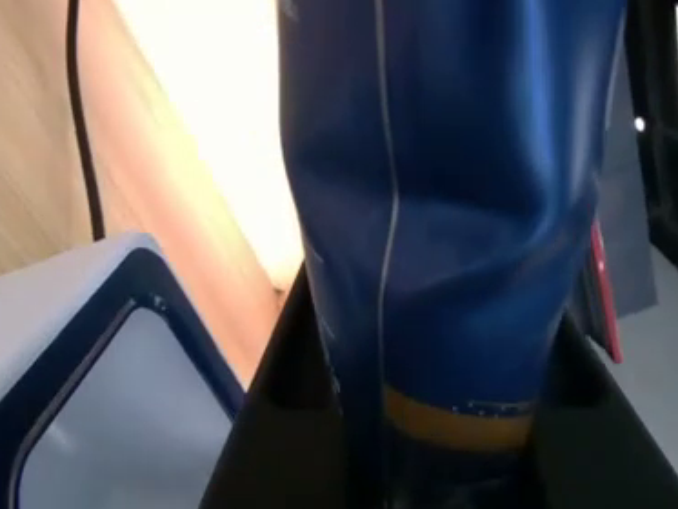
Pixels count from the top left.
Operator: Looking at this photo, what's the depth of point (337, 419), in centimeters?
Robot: 8 cm
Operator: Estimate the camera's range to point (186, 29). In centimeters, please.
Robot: 42 cm
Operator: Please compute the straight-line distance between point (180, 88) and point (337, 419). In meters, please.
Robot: 0.40 m
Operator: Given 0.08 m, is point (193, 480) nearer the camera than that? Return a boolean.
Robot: false
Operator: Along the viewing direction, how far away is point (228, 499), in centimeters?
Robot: 7 cm
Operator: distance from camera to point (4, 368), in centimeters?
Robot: 12 cm
